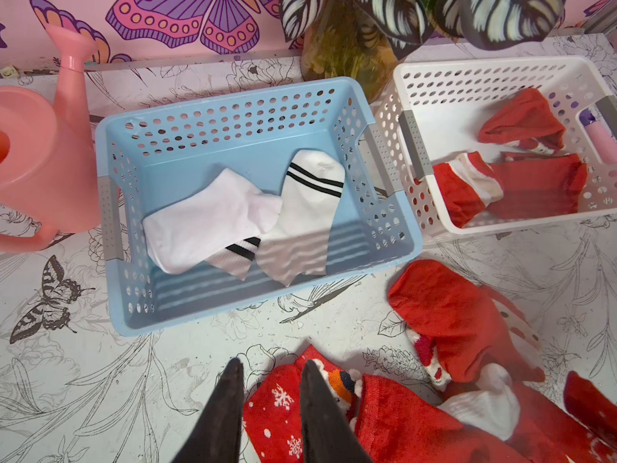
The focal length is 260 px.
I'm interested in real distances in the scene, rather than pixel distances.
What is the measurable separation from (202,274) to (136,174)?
143mm

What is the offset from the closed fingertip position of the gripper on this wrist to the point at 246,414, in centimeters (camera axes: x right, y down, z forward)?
(-5.0, 12.4, 16.4)

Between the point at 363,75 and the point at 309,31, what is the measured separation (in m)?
0.094

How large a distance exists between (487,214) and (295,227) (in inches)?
10.90

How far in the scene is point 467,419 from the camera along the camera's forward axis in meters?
0.284

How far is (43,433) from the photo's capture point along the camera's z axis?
22.6 cm

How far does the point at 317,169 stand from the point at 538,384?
0.359m

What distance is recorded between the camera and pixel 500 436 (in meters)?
0.292

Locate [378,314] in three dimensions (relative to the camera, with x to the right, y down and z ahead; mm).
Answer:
(83, 94, 332)

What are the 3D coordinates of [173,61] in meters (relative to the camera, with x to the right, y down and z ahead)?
(-0.213, -0.250, 0.379)

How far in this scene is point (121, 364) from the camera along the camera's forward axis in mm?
256

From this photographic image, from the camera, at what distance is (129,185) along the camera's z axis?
27.2cm

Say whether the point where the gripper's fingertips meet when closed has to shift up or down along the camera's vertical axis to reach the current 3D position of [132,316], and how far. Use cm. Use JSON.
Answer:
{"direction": "down", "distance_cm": 2.2}

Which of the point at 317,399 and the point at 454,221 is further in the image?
the point at 454,221

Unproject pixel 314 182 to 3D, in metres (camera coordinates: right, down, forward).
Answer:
(0.005, -0.061, 0.350)

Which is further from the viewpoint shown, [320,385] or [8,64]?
[8,64]

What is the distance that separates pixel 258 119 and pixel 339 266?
20.2 centimetres

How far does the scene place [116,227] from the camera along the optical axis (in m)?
0.220

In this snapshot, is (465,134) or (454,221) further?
(465,134)

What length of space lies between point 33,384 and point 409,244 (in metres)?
0.408

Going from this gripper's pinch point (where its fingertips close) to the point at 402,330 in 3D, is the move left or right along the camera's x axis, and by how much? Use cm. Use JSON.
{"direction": "right", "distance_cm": 12.3}

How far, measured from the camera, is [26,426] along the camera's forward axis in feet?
0.734

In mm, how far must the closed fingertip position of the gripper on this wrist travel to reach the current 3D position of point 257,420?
208

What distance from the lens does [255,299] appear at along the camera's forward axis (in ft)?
0.733

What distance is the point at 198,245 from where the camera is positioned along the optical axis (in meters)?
0.294

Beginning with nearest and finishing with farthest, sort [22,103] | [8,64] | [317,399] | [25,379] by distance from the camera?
[317,399], [22,103], [25,379], [8,64]

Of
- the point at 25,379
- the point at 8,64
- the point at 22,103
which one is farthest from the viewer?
the point at 8,64
